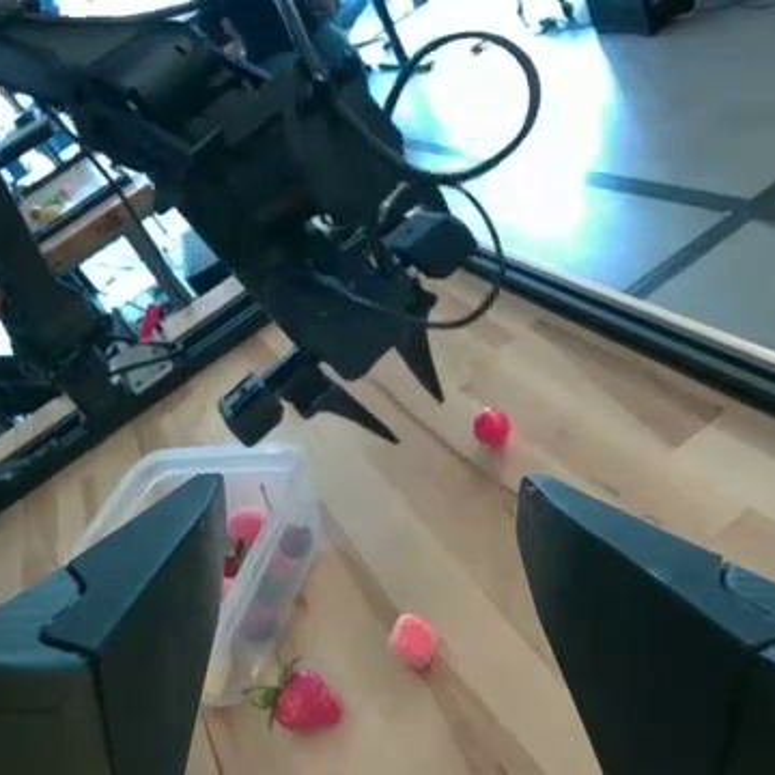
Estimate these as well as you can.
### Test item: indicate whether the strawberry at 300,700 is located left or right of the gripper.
Left for the strawberry at 300,700.

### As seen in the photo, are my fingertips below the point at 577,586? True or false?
False.

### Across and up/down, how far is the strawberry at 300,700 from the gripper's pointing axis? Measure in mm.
The gripper should go 23 mm to the left and 226 mm down.

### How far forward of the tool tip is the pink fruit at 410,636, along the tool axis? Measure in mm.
That'd be 203 mm.

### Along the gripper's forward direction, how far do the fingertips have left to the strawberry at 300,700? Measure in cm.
19.0 cm ahead.

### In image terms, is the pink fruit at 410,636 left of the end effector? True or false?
false

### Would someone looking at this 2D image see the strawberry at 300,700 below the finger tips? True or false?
True.

